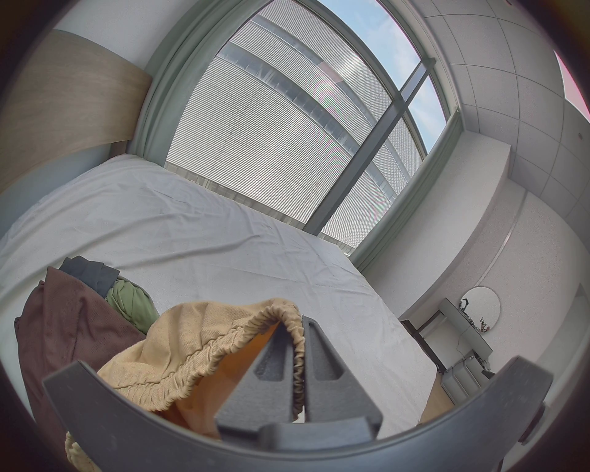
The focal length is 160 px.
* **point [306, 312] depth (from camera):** 54.6 cm
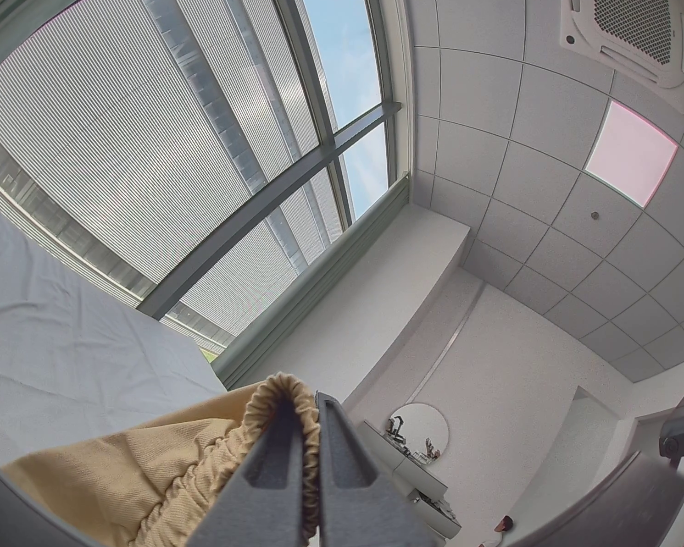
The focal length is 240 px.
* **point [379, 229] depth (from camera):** 254.4 cm
